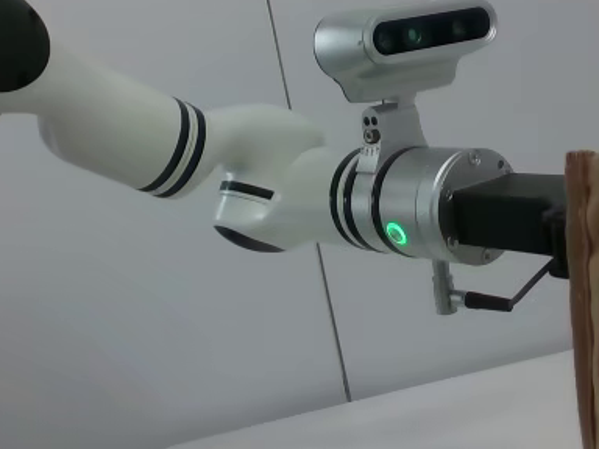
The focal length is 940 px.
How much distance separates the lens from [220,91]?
851 millimetres

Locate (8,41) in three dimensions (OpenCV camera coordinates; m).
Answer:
(-0.145, -0.091, 0.469)

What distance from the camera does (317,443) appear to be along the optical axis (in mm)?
776

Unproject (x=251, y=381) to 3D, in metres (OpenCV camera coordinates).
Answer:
(-0.044, 0.144, 0.878)

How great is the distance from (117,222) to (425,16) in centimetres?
44.9

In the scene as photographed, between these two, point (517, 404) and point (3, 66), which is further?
point (517, 404)

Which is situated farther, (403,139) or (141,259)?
(141,259)

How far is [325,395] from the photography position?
2.910ft

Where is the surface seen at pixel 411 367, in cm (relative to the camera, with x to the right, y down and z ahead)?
(10.5, 13.4, 89.5)

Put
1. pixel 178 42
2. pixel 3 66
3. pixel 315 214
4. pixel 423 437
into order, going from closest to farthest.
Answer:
pixel 3 66 < pixel 315 214 < pixel 423 437 < pixel 178 42

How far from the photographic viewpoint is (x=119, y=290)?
85.8 centimetres

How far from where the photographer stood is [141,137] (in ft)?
1.747

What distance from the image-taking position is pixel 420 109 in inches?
34.47

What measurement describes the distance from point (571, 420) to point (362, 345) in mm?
228

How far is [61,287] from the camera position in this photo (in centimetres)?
85.1

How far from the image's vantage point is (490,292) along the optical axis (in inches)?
35.49

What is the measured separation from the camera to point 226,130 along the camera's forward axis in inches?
22.50

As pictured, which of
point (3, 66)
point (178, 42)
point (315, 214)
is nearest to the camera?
point (3, 66)

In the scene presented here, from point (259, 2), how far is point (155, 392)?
0.367 metres

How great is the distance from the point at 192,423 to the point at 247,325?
0.333 feet

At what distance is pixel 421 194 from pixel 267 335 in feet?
1.391

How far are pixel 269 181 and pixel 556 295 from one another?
42.7cm

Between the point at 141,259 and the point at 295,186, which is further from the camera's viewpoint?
the point at 141,259
